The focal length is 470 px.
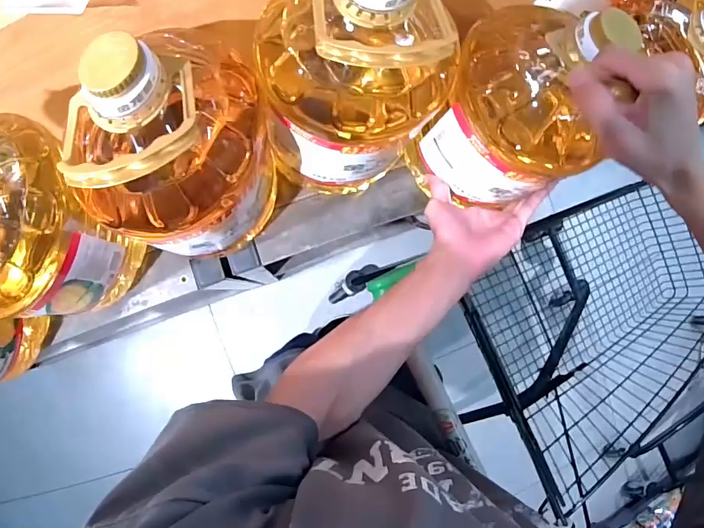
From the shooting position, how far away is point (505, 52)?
0.352m

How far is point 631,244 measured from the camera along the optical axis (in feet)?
3.594

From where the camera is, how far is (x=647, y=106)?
224 millimetres

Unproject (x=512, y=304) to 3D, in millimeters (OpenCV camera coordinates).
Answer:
(384, 98, 1079)

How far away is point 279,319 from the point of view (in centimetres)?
139.6

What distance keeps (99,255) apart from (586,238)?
1135 millimetres

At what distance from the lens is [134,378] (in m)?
1.434

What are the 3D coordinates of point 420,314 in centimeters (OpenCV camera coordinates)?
(6.4, 4.7, 43.3)

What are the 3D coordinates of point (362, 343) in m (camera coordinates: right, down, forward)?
(0.009, 0.070, 0.408)

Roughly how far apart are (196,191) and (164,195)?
0.026m

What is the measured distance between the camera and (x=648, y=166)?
0.241m

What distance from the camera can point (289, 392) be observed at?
39.2cm

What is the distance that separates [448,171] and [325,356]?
23.6cm

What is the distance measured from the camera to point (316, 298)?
138.4 cm

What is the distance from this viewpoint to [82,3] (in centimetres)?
27.1

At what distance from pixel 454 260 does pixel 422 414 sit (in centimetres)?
21.9
